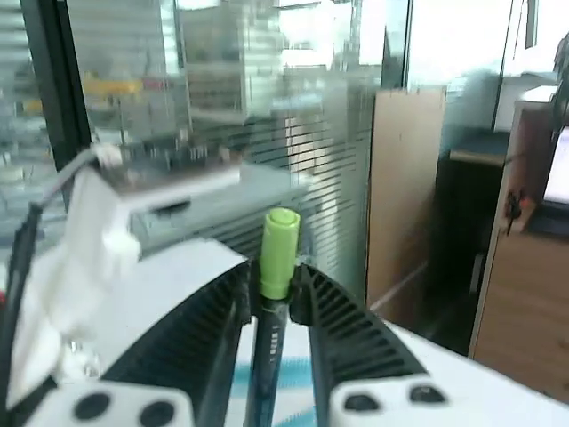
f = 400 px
Find the depth of the pen @ (x=278, y=237). Roughly is fine.
13 centimetres
Looking at this photo, what's the depth of the spot at (x=453, y=303)? Roughly is fine.
200 centimetres
For this image, determine the depth of the spot at (x=545, y=279). Roughly is fine.
115 centimetres
Which lies at a shorter distance from the camera: the spot at (x=552, y=269) or the spot at (x=362, y=391)?
the spot at (x=362, y=391)
Estimate how far from the lens the spot at (x=519, y=236) is. Roughly is fine.
116 centimetres
Tell me the distance between the pen @ (x=278, y=237) and the spot at (x=362, y=391). Roughly is fine.
6 centimetres
Q: distance between the spot at (x=545, y=279) and the spot at (x=552, y=269)? Roughly is fine.
4 centimetres
Is the spot at (x=381, y=202) or is the spot at (x=222, y=108) the farther one from the camera?
the spot at (x=381, y=202)
